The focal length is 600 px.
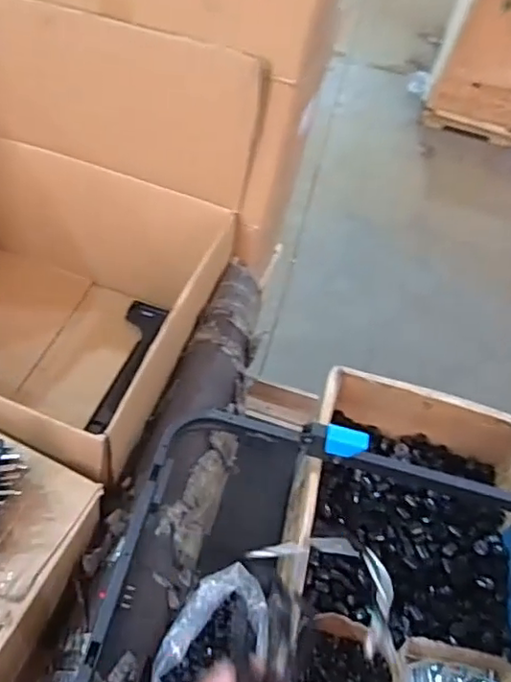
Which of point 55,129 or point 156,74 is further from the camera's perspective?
point 55,129

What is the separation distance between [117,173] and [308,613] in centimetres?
85.2

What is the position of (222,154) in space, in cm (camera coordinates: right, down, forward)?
(-6.7, -31.3, 106.2)

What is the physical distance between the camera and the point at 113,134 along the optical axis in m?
1.106

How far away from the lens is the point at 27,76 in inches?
40.92

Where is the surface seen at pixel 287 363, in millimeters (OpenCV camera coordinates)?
(91, 91, 2127)

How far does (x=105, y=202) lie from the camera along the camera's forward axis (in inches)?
46.79

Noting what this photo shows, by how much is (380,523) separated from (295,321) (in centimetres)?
135.5

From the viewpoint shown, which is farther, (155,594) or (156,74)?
(156,74)

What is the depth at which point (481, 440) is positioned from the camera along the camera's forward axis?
1.033 metres

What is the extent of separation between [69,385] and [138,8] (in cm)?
60.2

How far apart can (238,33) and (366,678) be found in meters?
0.917

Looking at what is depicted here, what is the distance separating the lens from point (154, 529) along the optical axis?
2.392 feet

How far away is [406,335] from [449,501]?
1282 mm

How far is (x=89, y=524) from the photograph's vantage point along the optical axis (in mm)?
698

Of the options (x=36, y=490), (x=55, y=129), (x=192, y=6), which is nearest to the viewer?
(x=36, y=490)

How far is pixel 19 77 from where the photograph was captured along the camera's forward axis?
3.413 feet

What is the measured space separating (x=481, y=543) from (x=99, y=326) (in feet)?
2.555

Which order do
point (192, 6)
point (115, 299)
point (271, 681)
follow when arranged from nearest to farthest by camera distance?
point (271, 681)
point (192, 6)
point (115, 299)

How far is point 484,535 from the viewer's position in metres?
0.968

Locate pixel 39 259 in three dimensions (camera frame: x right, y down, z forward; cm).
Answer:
(-47.0, -16.9, 124.1)

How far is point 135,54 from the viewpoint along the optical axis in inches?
39.12

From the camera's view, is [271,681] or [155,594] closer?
[271,681]
